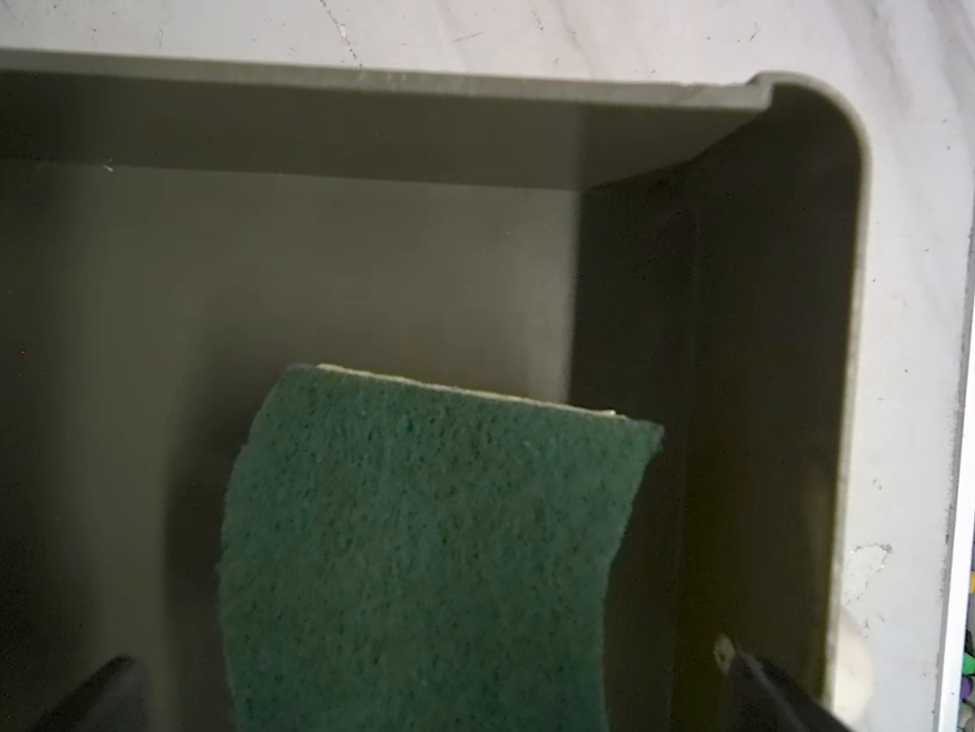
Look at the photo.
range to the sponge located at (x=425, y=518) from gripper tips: 2.5 centimeters
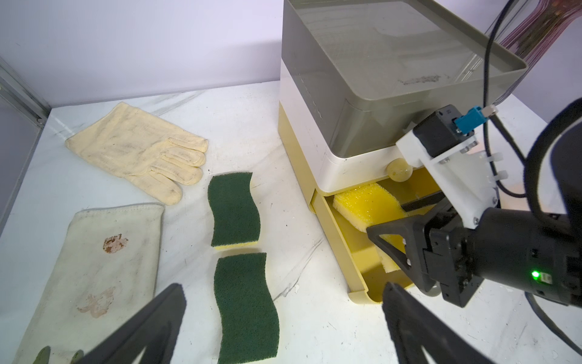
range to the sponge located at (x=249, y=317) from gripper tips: 19.3 centimeters
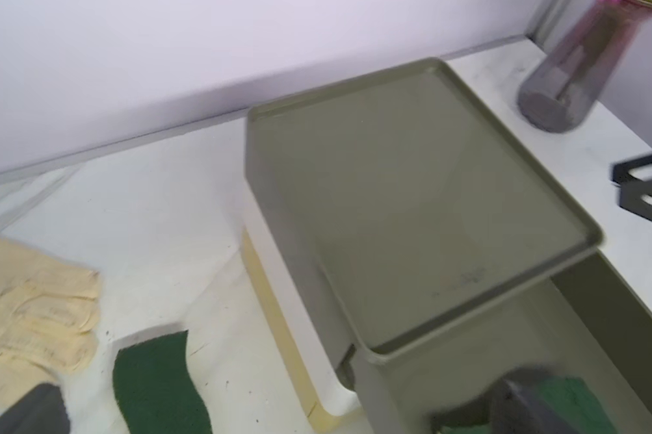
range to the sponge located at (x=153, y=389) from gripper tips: 35.6 centimeters
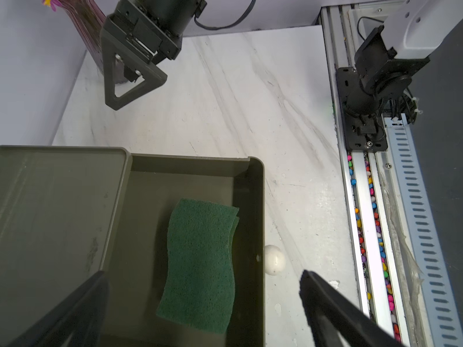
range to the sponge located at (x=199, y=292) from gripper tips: 10.8 centimeters
